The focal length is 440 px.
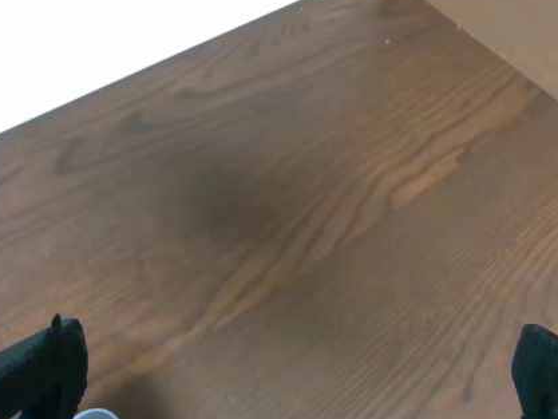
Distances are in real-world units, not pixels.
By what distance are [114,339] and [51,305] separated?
0.241ft

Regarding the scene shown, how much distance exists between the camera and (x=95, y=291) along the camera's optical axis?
1.418 feet

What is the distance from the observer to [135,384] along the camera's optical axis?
1.279 ft

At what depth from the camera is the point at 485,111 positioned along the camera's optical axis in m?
0.536

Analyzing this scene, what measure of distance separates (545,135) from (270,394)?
43.9 centimetres

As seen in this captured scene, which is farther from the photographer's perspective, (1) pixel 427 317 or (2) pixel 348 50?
(2) pixel 348 50

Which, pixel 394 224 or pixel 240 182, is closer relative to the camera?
pixel 394 224

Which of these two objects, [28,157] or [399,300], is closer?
[399,300]

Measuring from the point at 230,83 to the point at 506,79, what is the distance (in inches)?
14.51

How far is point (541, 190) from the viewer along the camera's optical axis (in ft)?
1.564

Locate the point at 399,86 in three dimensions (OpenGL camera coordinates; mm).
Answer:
(159, 162, -560)

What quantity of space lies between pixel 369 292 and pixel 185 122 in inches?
11.75

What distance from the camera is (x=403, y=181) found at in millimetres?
487

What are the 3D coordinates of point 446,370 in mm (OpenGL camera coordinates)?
(151, -145, -387)

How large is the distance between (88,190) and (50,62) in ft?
0.522

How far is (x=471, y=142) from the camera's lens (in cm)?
51.3

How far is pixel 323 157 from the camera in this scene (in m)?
0.505

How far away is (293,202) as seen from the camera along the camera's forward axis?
0.476 meters

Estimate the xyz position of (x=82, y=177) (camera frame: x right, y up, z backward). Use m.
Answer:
(-0.221, 0.036, -0.498)

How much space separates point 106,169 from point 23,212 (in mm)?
95

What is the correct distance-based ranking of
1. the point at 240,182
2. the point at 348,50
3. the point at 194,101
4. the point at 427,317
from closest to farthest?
the point at 427,317
the point at 240,182
the point at 194,101
the point at 348,50

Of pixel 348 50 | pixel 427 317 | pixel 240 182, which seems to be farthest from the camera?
pixel 348 50

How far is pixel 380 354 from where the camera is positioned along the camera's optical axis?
0.396 meters
